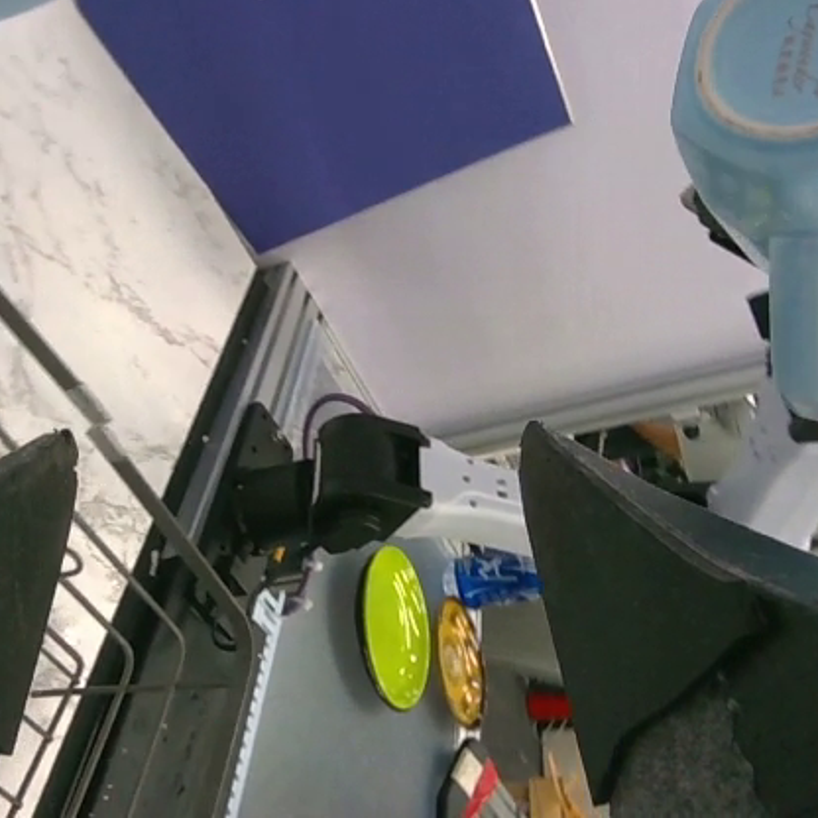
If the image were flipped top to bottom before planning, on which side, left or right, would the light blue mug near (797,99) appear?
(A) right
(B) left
A
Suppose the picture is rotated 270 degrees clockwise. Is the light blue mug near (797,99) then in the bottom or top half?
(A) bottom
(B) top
B
